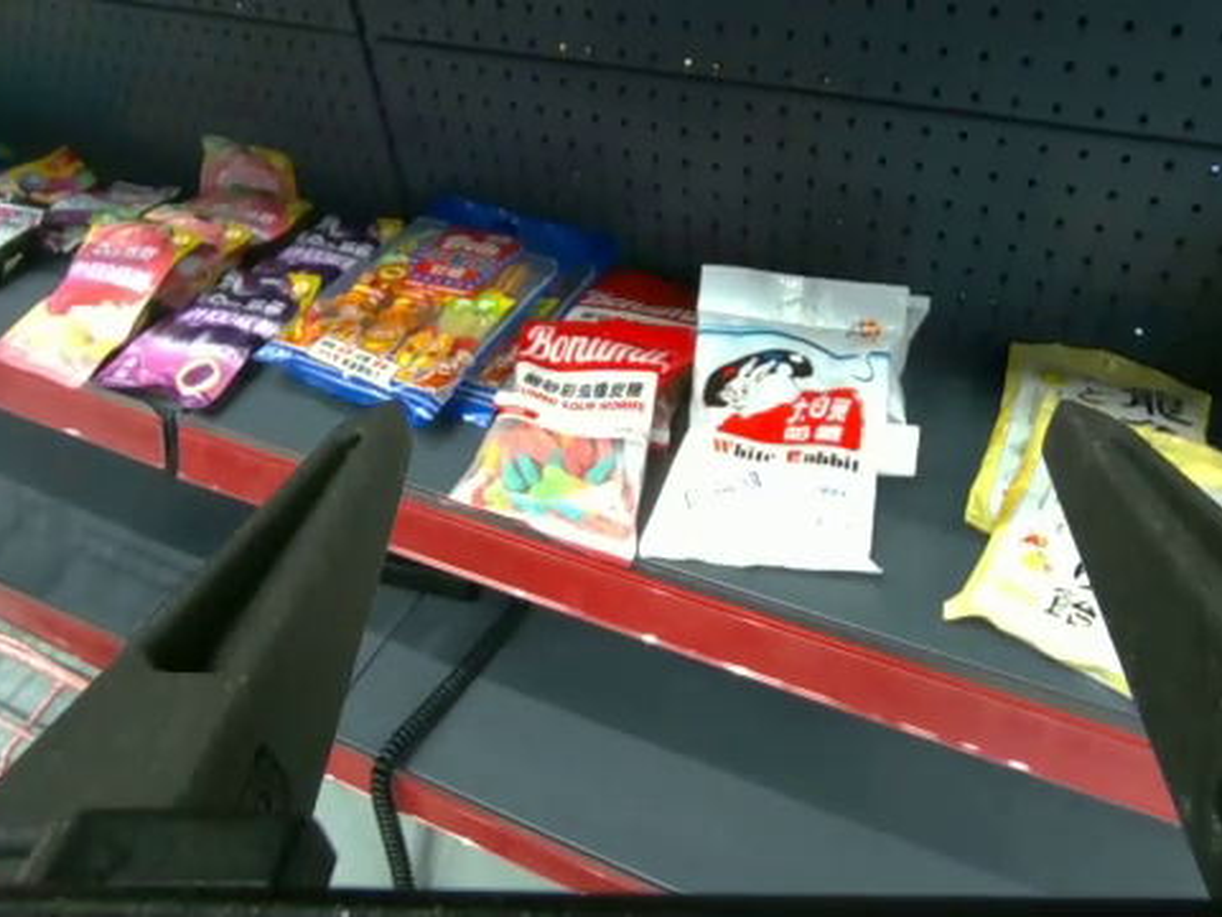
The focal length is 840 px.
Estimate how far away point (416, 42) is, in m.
0.656
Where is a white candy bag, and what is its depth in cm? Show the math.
Position in the image: (767, 505)
Endpoints: (692, 412), (881, 432)
Apparent span = √((881 - 692)² + (432 - 412)²) = 190 px
Physical span ≈ 11.8 cm
Depth = focal length × physical span / apparent span = 840 × 11.8 / 190 = 52.2 cm
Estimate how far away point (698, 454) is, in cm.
51.9
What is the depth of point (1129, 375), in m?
0.586
